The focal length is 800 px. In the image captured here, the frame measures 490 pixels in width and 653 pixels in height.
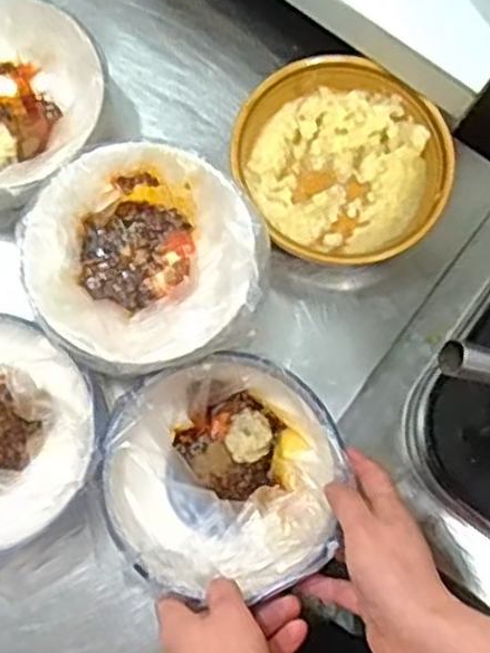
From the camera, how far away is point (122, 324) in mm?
601

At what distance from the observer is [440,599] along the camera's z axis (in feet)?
1.60

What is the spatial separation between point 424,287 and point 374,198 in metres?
0.09

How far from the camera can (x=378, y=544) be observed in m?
0.52

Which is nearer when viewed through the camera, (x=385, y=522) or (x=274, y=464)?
(x=385, y=522)

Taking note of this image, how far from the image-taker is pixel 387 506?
1.813 feet

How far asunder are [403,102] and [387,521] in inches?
13.50

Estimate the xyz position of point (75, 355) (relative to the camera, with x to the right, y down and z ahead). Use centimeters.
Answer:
(-12.5, 2.1, 58.8)

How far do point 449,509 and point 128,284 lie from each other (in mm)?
316

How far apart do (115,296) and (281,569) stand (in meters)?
0.24

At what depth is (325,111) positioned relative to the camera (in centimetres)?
68.7

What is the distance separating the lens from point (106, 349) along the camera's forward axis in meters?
0.57

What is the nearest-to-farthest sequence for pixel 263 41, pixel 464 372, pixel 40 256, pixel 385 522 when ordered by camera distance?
pixel 464 372 < pixel 385 522 < pixel 40 256 < pixel 263 41

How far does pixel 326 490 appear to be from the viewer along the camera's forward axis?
22.48 inches

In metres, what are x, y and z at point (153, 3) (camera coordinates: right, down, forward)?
(-0.086, -0.302, 0.732)

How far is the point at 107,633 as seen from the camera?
619 millimetres

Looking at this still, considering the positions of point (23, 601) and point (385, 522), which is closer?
point (385, 522)

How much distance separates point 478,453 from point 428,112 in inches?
10.83

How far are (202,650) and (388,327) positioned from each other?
0.31 meters

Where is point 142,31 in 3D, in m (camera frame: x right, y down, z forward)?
(-0.094, -0.271, 0.721)

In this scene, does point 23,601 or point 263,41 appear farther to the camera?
point 263,41

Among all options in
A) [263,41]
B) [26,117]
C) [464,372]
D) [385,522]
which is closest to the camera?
[464,372]

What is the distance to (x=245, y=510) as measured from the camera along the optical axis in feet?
1.93
